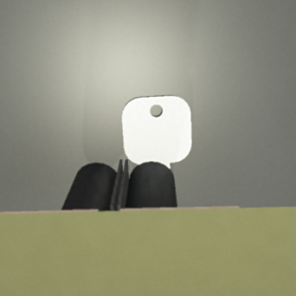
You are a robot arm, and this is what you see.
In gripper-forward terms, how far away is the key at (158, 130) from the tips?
0.006 m along the approach axis.

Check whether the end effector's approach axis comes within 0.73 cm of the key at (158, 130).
No

